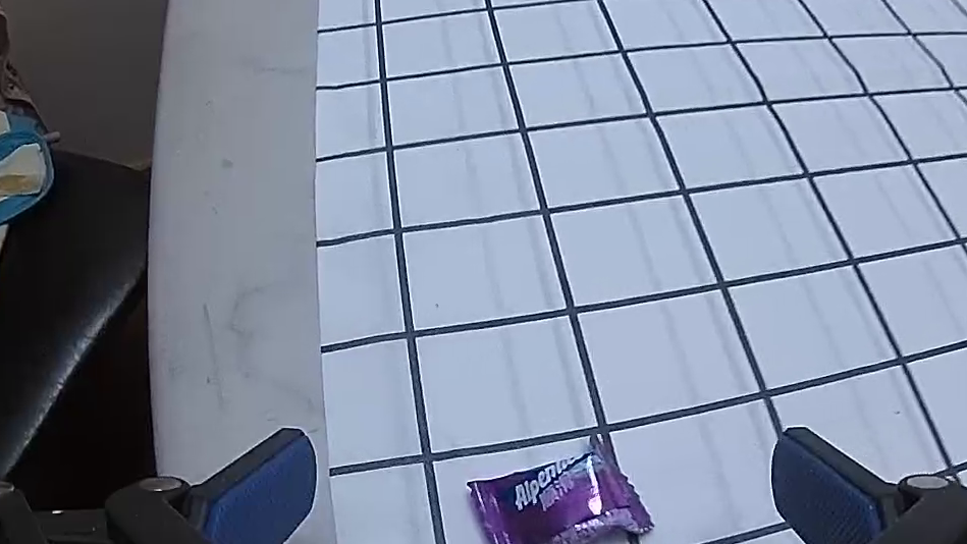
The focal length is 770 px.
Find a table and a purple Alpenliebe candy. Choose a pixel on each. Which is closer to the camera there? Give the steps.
Table: pixel (228, 209), depth ≈ 24.6 cm
Purple Alpenliebe candy: pixel (556, 509), depth ≈ 18.0 cm
Compare the depths: 18.0 < 24.6
Answer: purple Alpenliebe candy
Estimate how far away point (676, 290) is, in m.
0.230
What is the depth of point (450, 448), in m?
0.197
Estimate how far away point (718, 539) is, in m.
0.183
